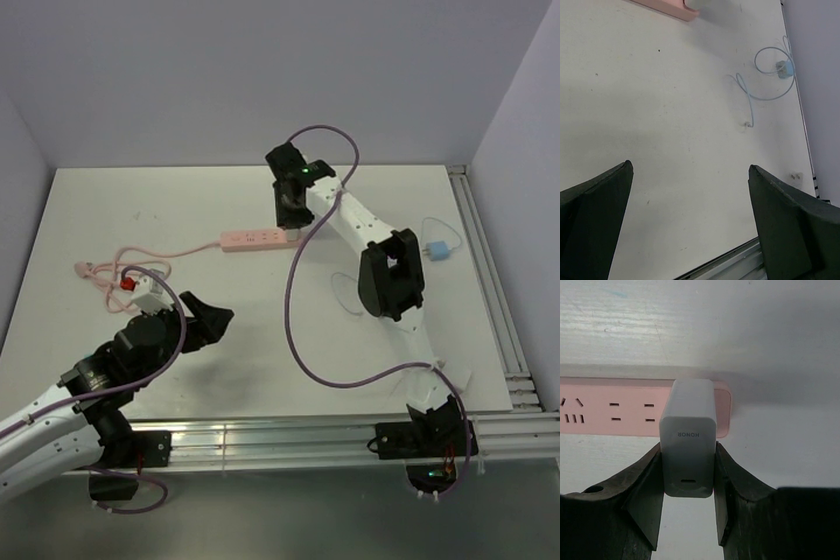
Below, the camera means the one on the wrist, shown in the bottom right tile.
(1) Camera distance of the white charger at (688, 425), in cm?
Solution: 12 cm
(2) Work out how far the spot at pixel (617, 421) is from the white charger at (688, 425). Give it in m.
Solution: 0.09 m
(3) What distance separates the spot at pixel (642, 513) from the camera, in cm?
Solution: 9 cm
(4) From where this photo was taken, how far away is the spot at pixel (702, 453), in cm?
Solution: 12 cm
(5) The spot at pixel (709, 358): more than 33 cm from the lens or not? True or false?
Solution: false
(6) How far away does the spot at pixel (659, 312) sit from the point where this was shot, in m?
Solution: 0.18 m
